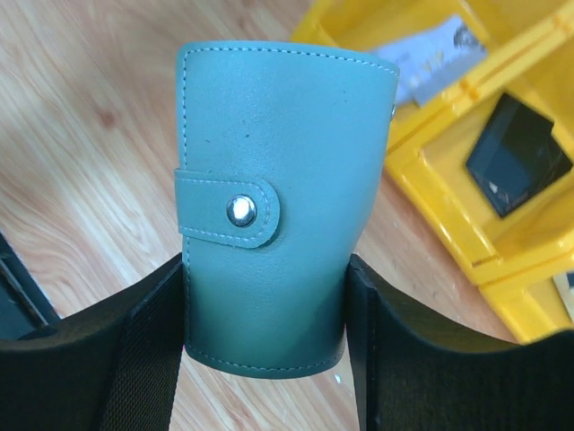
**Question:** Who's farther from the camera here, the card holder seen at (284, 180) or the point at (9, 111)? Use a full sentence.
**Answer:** Measured from the camera, the farther of the card holder seen at (284, 180) and the point at (9, 111) is the point at (9, 111).

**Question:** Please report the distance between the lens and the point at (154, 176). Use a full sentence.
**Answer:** The camera is separated from the point at (154, 176) by 307 millimeters.

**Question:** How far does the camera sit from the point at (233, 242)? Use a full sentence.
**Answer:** The distance from the camera to the point at (233, 242) is 113 millimeters.

